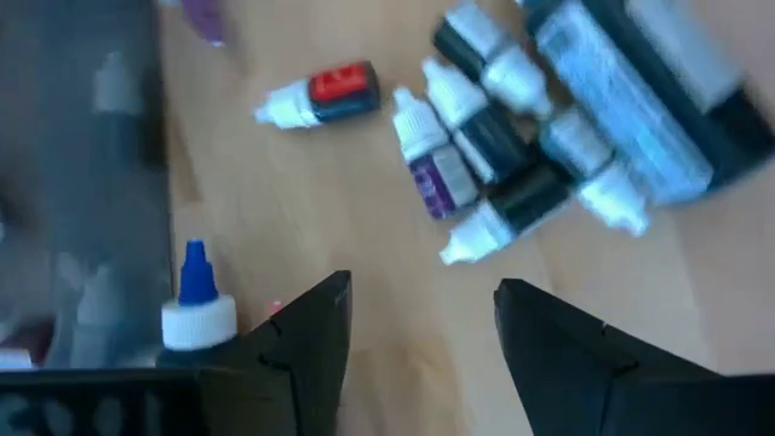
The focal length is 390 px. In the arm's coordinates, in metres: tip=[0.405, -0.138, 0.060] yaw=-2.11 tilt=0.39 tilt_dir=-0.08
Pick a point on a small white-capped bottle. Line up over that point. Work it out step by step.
Small white-capped bottle: at (475, 42)
Spot straight below the gripper: (438, 269)
Gap right in the picture ≈ 0.014 m
Gap up in the picture ≈ 0.078 m
Picture right, in the arm's axes = (cos(yaw), sin(yaw)) = (cos(-2.11), sin(-2.11)) = (-0.513, -0.858)
Picture up, in the arm's axes = (-sin(yaw), cos(yaw)) = (0.858, -0.513)
Move = gap right × picture right + gap up × picture up = 0.014 × (-0.513, -0.858) + 0.078 × (0.858, -0.513) = (0.060, -0.052) m
New position = tip + move = (0.405, -0.138) + (0.060, -0.052) = (0.465, -0.190) m
Length of the move = √(0.060² + (-0.052)²) = 0.079 m
Lined up to begin with (within 0.02 m)? 0.079 ≥ 0.02, so no
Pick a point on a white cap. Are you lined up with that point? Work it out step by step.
White cap: at (455, 96)
Spot straight below the gripper: (438, 269)
Gap right in the picture ≈ 0.007 m
Gap up in the picture ≈ 0.062 m
Picture right, in the arm's axes = (cos(yaw), sin(yaw)) = (cos(-2.11), sin(-2.11)) = (-0.513, -0.858)
Picture up, in the arm's axes = (-sin(yaw), cos(yaw)) = (0.858, -0.513)
Move = gap right × picture right + gap up × picture up = 0.007 × (-0.513, -0.858) + 0.062 × (0.858, -0.513) = (0.050, -0.038) m
New position = tip + move = (0.405, -0.138) + (0.050, -0.038) = (0.455, -0.176) m
Length of the move = √(0.050² + (-0.038)²) = 0.063 m
Lined up (within 0.02 m)? 0.063 ≥ 0.02, so no
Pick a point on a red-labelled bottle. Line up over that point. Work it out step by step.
Red-labelled bottle: at (332, 96)
Spot straight below the gripper: (438, 269)
Gap right in the picture ≈ -0.036 m
Gap up in the picture ≈ 0.065 m
Picture right, in the arm's axes = (cos(yaw), sin(yaw)) = (cos(-2.11), sin(-2.11)) = (-0.513, -0.858)
Picture up, in the arm's axes = (-sin(yaw), cos(yaw)) = (0.858, -0.513)
Move = gap right × picture right + gap up × picture up = -0.036 × (-0.513, -0.858) + 0.065 × (0.858, -0.513) = (0.074, -0.002) m
New position = tip + move = (0.405, -0.138) + (0.074, -0.002) = (0.479, -0.140) m
Length of the move = √(0.074² + (-0.002)²) = 0.074 m
Lined up to begin with (within 0.02 m)? 0.074 ≥ 0.02, so no
